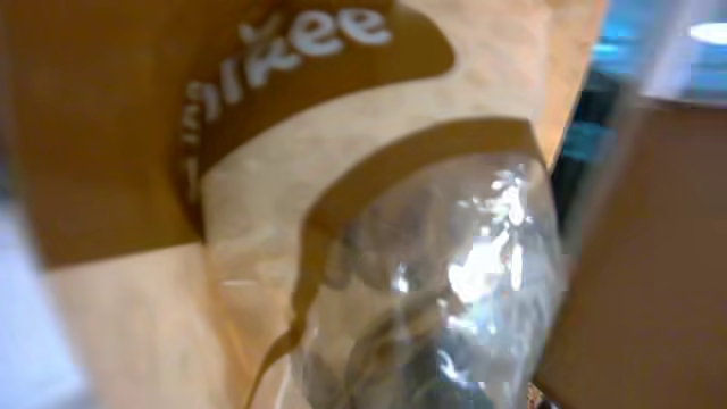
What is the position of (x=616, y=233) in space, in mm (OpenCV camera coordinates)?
(643, 72, 934)

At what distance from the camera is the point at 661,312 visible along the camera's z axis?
0.844m

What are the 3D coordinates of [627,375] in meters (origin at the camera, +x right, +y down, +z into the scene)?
(0.640, 0.414, 0.888)

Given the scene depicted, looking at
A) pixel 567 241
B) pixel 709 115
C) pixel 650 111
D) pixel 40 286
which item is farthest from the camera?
pixel 567 241

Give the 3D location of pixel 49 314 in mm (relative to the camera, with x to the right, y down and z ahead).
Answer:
(-385, 133, 446)

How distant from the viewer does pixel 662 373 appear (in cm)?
83.4

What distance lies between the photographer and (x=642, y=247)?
884 mm

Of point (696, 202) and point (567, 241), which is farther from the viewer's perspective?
point (567, 241)

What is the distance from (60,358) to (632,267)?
3.719 feet

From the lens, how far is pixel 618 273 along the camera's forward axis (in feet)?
3.026

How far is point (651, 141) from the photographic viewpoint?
886mm

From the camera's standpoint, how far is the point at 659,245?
858mm

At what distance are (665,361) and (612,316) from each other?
0.434 feet

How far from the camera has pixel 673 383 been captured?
81.9cm

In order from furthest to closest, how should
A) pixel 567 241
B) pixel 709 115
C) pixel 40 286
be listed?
1. pixel 567 241
2. pixel 709 115
3. pixel 40 286

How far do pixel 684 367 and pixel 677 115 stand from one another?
569 mm

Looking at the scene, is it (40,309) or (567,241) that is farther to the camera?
(567,241)

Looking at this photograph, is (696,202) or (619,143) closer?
(696,202)

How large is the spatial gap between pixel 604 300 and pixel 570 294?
0.086 meters

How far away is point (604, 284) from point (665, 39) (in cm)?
60.8

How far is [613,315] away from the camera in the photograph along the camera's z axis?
0.922 m

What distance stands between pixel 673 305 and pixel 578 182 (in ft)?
1.122

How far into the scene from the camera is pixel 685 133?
2.741 ft
